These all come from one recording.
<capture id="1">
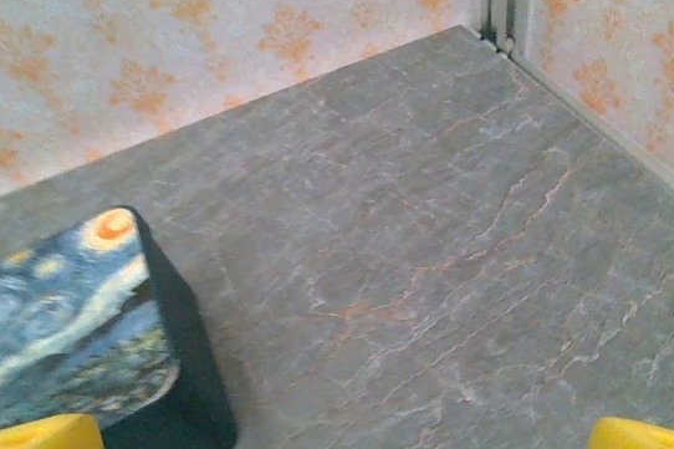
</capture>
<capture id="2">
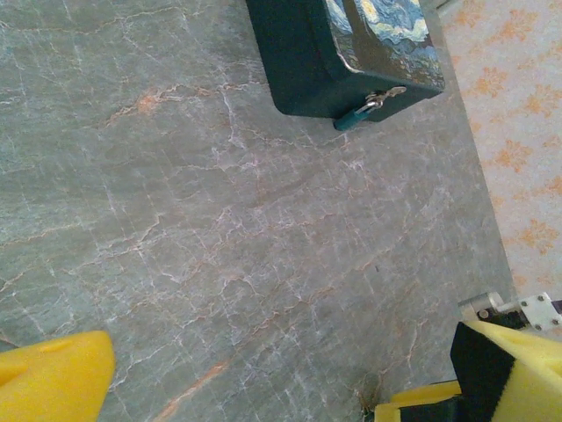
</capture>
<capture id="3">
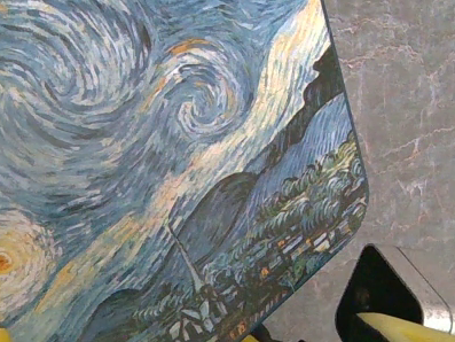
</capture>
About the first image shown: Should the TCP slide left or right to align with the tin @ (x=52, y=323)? left
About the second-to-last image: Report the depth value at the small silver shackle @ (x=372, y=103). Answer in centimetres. approximately 30.9 centimetres
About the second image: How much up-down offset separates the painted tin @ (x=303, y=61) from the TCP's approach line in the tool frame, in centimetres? 6.1 centimetres up
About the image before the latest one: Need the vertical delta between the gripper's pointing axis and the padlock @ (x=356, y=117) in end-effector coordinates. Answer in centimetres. 1.1 centimetres up
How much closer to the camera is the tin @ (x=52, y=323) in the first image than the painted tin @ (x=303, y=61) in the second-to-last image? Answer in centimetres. 3.5 centimetres
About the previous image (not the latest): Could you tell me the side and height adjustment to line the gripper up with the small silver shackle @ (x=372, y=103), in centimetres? 8.1 centimetres right; 2.5 centimetres up
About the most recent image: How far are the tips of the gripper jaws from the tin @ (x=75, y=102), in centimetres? approximately 5.4 centimetres
